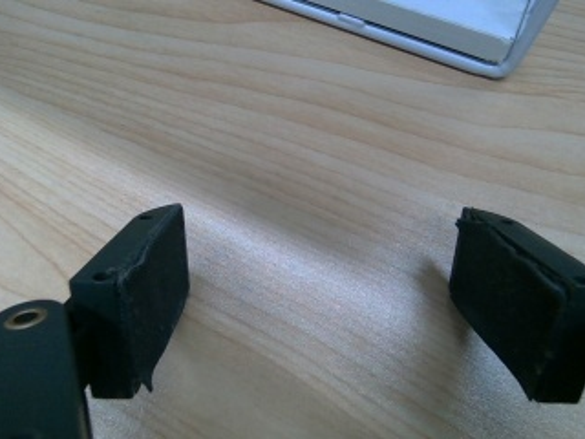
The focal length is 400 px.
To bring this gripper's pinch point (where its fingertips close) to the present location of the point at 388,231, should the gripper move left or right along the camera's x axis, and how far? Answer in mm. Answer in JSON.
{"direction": "right", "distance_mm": 20}

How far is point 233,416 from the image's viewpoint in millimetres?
90

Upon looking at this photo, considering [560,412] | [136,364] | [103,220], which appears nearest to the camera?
[136,364]

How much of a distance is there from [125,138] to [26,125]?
34 mm

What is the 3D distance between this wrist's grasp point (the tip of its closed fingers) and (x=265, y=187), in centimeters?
2.3

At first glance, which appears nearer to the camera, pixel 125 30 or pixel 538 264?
pixel 538 264

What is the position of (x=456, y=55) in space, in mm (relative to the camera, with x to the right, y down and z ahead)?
(58, -58, 140)

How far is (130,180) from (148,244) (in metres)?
0.056

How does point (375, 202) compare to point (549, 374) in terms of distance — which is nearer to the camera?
point (549, 374)

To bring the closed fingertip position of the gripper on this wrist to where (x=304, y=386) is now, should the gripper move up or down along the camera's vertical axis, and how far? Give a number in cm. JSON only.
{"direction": "down", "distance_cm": 3.3}

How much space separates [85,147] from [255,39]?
0.073 metres

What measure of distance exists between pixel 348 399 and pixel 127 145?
0.098m

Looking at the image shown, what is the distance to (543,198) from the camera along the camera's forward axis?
11.9 centimetres

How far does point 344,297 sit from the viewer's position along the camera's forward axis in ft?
0.339

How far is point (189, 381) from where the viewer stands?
0.305 ft

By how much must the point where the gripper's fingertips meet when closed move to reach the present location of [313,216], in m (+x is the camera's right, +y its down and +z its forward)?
(-0.002, -0.007, 0.002)

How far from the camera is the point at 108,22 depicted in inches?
6.06

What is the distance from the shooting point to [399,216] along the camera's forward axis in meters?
0.115

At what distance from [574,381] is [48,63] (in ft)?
0.581

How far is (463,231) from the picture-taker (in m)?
0.086

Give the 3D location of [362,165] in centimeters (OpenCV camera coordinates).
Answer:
(2.2, -1.7, 12.3)

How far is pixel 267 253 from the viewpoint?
10.9cm

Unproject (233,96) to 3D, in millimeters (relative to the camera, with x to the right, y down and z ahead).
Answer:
(-20, -42, 136)

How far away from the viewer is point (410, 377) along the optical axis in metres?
0.094

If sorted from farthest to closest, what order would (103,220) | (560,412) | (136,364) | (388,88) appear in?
(388,88) → (103,220) → (560,412) → (136,364)

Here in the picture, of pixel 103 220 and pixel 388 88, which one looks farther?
pixel 388 88
